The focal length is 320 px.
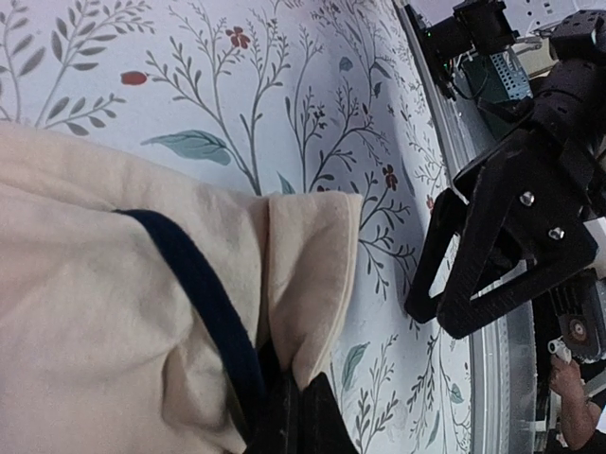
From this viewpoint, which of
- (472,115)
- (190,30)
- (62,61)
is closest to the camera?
(62,61)

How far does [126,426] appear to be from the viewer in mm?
57

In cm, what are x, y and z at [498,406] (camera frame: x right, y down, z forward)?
(22.6, 20.9, 27.9)

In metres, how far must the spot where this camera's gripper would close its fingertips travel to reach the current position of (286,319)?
0.023

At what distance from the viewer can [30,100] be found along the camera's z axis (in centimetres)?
6.4

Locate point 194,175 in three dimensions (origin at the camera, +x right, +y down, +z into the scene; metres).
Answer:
(-0.034, -0.015, 0.099)

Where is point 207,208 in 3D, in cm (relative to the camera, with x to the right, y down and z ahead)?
(-2.8, -0.4, 9.4)

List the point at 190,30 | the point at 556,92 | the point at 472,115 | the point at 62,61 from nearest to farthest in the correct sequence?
the point at 62,61 < the point at 190,30 < the point at 556,92 < the point at 472,115

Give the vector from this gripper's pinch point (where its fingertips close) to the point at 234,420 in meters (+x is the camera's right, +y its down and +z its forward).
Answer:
(-0.019, 0.004, -0.015)

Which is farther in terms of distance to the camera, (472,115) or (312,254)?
(472,115)

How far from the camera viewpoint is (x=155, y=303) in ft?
0.231

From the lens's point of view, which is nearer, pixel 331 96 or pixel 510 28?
pixel 331 96

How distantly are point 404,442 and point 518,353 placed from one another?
1.330 ft

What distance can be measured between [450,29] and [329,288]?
0.475 metres

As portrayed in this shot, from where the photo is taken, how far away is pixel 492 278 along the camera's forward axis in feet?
0.535

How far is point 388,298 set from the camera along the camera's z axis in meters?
0.161

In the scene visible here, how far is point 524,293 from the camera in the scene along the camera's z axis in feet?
0.357

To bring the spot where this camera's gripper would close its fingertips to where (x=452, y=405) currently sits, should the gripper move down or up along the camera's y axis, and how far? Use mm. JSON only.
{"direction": "down", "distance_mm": 81}

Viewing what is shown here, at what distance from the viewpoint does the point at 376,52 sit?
25.6 centimetres

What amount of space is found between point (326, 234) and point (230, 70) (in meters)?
0.079

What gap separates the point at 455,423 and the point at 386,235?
0.160 metres

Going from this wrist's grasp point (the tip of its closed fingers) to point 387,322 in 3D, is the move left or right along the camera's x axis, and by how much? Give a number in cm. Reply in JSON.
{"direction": "right", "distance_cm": 4.4}

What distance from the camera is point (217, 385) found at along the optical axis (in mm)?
77

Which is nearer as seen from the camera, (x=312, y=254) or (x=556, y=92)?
(x=312, y=254)

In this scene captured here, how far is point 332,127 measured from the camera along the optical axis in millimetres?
165

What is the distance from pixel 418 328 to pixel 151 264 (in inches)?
6.21

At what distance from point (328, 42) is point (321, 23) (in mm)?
19
